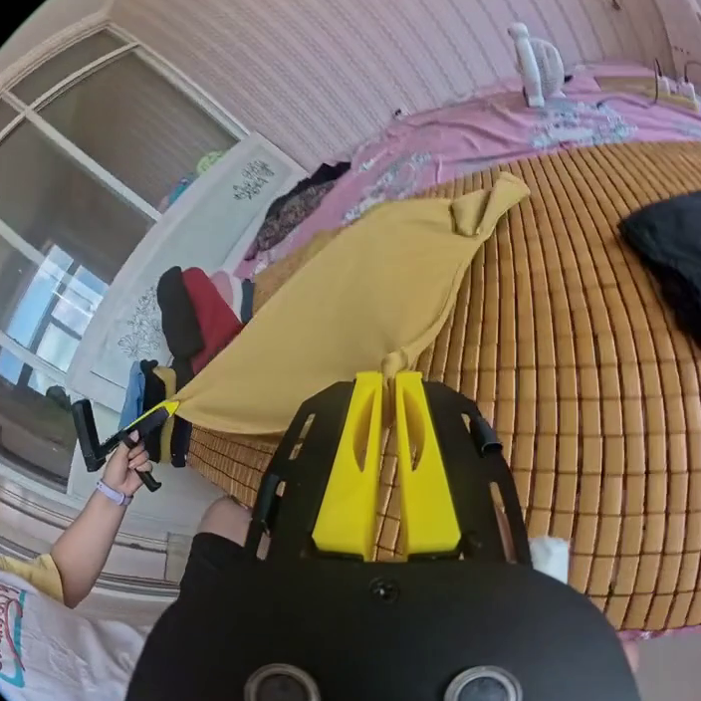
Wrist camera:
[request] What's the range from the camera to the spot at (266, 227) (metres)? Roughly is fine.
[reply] Depth: 1.51 m.
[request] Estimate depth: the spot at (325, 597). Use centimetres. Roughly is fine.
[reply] Somewhere near 4 cm.
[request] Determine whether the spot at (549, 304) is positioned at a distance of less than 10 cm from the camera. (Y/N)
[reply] N
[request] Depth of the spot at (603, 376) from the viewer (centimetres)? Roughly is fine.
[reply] That's 23 cm.
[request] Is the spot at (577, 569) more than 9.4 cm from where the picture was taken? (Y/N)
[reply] Y
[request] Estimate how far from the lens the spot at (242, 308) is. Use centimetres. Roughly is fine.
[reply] Approximately 104 cm.
